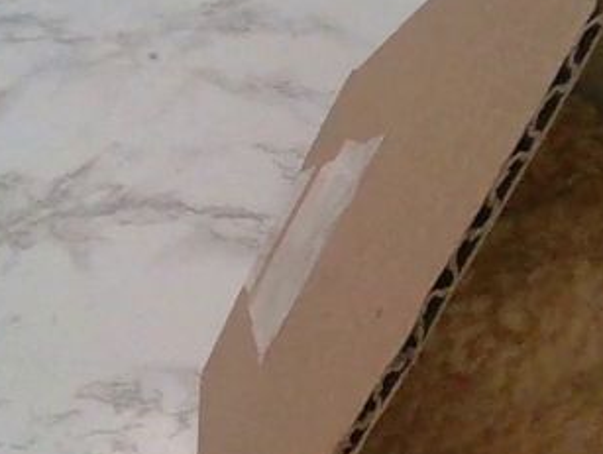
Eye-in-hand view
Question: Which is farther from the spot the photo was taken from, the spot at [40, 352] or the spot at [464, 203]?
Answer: spot at [40, 352]

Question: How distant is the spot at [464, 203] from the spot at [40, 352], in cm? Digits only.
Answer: 39.6

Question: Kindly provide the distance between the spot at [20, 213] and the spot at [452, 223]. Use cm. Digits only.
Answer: 45.0

